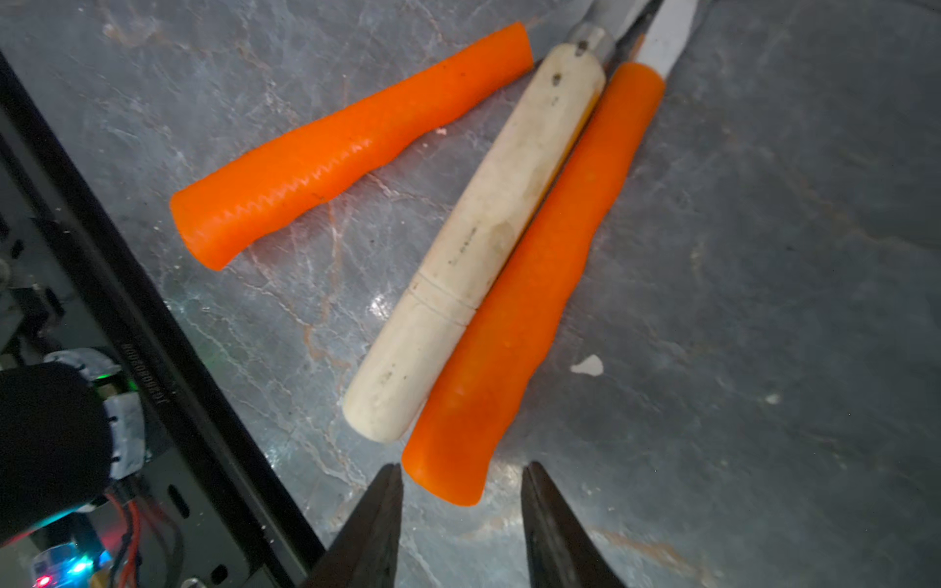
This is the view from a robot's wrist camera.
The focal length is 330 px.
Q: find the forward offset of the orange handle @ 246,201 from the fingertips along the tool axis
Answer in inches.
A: 2.4 in
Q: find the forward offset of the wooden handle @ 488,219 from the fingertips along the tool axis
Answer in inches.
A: 1.4 in
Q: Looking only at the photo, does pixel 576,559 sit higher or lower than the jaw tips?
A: lower
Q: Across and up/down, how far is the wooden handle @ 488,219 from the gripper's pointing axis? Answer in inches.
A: right 0.3 in, up 2.4 in
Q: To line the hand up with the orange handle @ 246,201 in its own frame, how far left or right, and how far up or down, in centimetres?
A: left 8.2 cm, up 6.1 cm
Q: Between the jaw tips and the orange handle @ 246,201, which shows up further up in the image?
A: the orange handle @ 246,201
